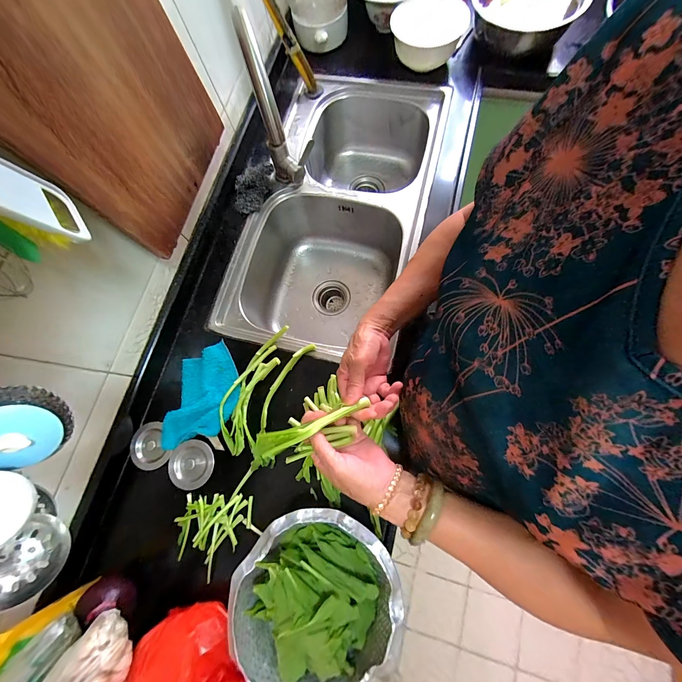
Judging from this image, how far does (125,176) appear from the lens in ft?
1.392

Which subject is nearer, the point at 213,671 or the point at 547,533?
the point at 547,533

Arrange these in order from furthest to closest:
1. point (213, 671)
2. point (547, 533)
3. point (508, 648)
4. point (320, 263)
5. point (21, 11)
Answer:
point (508, 648)
point (320, 263)
point (213, 671)
point (21, 11)
point (547, 533)

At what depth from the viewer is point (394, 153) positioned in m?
0.959

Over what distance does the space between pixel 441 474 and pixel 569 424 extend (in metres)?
0.208

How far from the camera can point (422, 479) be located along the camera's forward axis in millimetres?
359

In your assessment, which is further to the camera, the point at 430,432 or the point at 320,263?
the point at 320,263

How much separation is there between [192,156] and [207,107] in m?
0.108

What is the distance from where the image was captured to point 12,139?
303 mm

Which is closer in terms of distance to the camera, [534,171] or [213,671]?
[534,171]

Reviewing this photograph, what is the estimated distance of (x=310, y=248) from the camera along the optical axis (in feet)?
3.035

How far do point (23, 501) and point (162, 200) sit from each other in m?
0.444

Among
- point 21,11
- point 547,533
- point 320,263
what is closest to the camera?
point 547,533

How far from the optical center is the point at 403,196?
711mm

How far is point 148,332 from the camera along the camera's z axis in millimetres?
597

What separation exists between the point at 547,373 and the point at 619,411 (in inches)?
1.64

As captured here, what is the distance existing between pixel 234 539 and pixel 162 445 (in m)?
0.224

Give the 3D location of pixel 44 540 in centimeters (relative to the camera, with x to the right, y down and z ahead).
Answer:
(-29.5, 19.8, 29.2)

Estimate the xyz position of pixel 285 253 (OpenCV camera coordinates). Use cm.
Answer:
(-17.5, -27.6, 93.1)

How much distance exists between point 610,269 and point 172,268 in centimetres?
69.3

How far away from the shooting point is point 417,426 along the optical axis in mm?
353

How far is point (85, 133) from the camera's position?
0.365 metres

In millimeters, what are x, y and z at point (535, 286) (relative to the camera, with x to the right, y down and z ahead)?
(132, -37, 199)
